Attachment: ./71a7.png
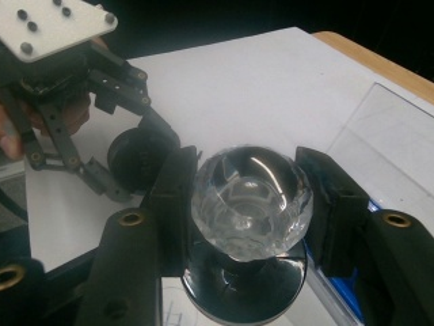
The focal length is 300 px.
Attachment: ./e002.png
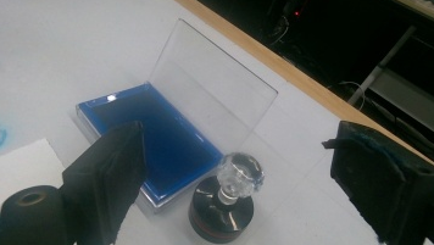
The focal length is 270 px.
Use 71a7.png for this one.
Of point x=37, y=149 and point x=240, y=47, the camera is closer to point x=37, y=149.
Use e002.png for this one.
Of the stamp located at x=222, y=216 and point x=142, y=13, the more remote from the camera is point x=142, y=13.
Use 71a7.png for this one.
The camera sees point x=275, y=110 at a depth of 37.6cm.
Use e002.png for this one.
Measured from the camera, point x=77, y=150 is 24.2cm away.
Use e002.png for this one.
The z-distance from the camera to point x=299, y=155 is 31.9cm.
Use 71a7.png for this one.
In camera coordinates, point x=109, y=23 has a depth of 17.7cm.
